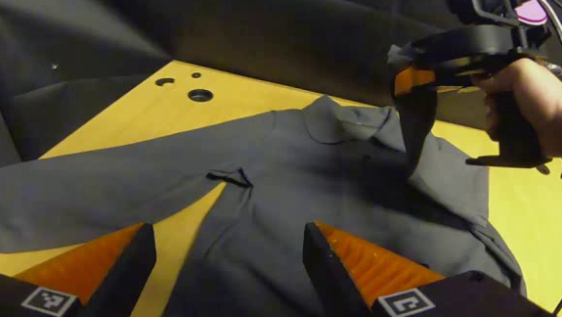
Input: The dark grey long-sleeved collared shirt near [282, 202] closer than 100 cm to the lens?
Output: yes
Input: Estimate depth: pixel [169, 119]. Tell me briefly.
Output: 52.8 cm, roughly.
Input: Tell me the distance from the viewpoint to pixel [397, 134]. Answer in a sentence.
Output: I'd estimate 57.5 cm.
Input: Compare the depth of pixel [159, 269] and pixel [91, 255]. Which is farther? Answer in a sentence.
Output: I'd go with pixel [159, 269].
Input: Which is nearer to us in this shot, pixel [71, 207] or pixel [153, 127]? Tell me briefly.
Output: Should be pixel [71, 207].
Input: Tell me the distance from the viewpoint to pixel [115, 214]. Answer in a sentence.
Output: Pixel [115, 214] sits about 34.8 cm away.
